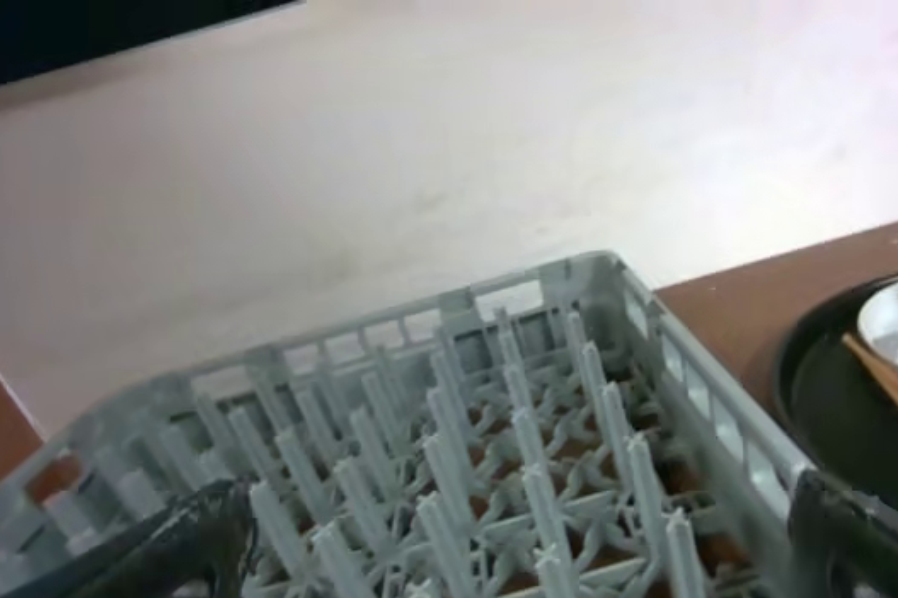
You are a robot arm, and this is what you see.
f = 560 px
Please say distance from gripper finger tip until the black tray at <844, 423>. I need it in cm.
The black tray at <844, 423> is 34.9 centimetres away.
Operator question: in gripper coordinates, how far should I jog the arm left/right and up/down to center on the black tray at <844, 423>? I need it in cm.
It's 21.4 centimetres right and 15.9 centimetres down.
